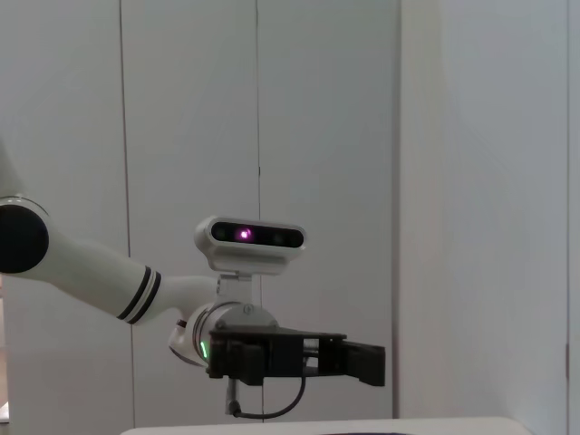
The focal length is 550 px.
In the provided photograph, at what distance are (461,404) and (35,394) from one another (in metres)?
1.008

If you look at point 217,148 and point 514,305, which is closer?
point 514,305

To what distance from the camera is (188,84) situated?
4.151 ft

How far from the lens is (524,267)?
0.749 meters

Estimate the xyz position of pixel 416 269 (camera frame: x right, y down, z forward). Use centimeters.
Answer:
(26.1, 10.9, 118.9)

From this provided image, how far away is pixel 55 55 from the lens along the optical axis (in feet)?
4.050

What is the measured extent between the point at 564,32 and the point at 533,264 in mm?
288

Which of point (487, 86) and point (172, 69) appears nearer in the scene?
point (487, 86)

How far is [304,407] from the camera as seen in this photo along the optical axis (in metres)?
1.355

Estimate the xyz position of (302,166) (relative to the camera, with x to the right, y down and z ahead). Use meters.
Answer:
(0.015, -0.127, 1.305)

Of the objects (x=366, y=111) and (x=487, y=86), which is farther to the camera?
(x=366, y=111)

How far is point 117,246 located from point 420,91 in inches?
29.99

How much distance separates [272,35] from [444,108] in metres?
0.483

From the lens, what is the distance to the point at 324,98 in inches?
51.01

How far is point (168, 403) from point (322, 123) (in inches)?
30.80

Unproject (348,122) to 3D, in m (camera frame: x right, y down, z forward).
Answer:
(0.125, -0.230, 1.304)

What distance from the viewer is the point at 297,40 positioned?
50.36 inches

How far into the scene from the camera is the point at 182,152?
1.278 meters

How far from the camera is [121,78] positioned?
124.9 centimetres

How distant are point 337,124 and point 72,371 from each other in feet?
2.878

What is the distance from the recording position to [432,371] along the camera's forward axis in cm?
111.7
